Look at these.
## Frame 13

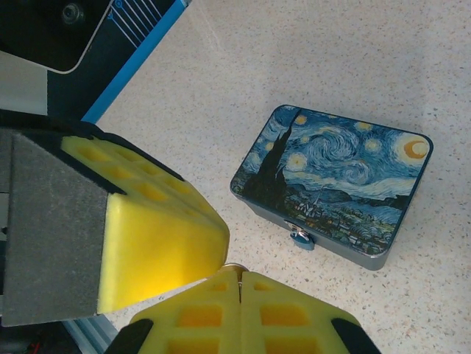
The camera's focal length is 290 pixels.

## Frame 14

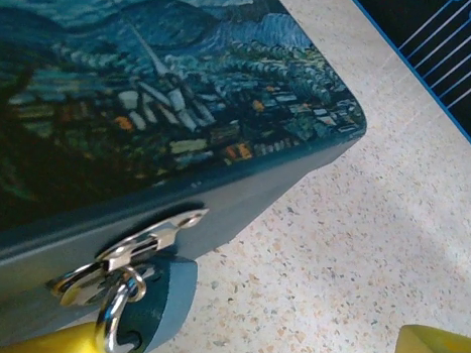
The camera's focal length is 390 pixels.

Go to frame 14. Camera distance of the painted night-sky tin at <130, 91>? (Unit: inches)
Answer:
Close to 2.7in.
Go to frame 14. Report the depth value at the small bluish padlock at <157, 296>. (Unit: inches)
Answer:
Approximately 3.7in.
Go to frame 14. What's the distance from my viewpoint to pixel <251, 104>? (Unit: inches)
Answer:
The camera is 3.3in from pixel <251, 104>.
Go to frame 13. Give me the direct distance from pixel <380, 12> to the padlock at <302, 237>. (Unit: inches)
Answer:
Straight line: 15.6in.
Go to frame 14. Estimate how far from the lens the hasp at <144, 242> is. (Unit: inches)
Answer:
2.8in from the camera.
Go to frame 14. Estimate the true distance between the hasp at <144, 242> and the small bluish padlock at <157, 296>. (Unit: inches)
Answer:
Around 1.2in.
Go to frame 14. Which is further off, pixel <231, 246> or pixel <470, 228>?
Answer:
Pixel <470, 228> lies farther out.
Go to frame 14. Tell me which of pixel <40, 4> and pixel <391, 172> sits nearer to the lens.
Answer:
The nearer one is pixel <40, 4>.
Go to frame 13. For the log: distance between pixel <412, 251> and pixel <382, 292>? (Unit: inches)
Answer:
It's about 2.1in.
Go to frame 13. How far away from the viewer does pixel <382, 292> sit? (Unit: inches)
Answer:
About 11.5in from the camera.
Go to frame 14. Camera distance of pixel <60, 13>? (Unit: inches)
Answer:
2.7in, roughly.
